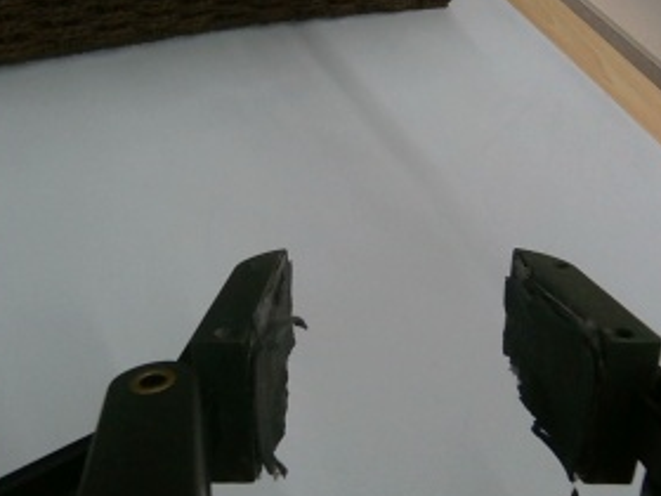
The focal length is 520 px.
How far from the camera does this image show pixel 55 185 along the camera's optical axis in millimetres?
256

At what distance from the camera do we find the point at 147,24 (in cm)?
31.1

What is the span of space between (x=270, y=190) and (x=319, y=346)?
0.09 metres

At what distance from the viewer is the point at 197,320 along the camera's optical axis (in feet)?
0.76

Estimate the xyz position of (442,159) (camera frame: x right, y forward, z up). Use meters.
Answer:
(0.069, 0.314, 0.054)

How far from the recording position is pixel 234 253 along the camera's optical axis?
0.829 feet

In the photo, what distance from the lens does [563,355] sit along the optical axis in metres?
0.08

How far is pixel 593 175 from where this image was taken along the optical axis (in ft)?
1.09

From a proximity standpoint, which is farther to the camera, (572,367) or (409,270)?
(409,270)

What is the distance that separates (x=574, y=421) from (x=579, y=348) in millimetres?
12

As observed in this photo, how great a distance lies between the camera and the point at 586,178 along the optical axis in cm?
32.9

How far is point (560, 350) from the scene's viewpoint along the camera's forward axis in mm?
81

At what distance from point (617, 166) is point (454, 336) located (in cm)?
19.3

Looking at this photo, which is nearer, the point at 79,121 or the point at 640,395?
the point at 640,395

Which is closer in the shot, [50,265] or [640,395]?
[640,395]

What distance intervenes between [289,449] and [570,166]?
0.837 feet

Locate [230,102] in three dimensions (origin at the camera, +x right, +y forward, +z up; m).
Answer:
(-0.059, 0.307, 0.085)

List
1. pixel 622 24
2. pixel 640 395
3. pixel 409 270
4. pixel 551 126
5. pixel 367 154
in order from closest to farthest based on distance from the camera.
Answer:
pixel 640 395 → pixel 409 270 → pixel 367 154 → pixel 551 126 → pixel 622 24

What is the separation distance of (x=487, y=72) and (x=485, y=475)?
28.1 centimetres

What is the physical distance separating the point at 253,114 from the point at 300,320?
0.13 meters

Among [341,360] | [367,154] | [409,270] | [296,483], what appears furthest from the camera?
[367,154]

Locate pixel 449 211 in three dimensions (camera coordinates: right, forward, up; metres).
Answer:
(0.068, 0.292, 0.021)

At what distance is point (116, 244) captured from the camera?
24.5cm
